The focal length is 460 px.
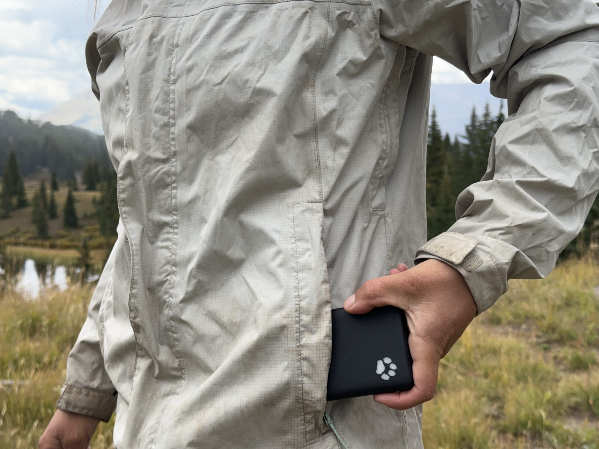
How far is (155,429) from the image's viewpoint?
88 centimetres

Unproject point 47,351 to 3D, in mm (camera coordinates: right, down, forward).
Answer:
(-1751, 884, 3232)

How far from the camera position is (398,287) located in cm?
84

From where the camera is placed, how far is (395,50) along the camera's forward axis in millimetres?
958

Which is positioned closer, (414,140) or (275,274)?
(275,274)

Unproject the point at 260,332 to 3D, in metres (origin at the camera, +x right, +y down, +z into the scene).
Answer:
(-0.07, 0.19, 0.80)

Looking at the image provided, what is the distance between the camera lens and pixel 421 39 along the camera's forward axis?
3.07 ft

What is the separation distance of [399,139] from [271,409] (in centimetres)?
63

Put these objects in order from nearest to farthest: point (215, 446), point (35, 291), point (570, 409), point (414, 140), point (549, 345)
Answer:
1. point (215, 446)
2. point (414, 140)
3. point (570, 409)
4. point (549, 345)
5. point (35, 291)

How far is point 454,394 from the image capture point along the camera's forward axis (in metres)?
2.80

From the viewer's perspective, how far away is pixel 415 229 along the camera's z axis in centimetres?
107

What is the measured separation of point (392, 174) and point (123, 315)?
0.70 m

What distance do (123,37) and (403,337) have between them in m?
0.89

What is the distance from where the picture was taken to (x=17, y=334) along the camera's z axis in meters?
3.53

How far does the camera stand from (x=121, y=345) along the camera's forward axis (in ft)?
3.43

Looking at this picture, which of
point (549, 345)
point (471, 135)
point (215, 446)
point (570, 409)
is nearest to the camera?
point (215, 446)

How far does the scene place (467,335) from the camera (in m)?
3.68

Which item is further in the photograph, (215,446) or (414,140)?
(414,140)

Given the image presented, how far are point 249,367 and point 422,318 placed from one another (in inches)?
12.6

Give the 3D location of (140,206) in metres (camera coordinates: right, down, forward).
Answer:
(-0.33, -0.04, 0.97)

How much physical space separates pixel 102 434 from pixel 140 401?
64.6 inches

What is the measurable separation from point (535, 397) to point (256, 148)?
2.52m
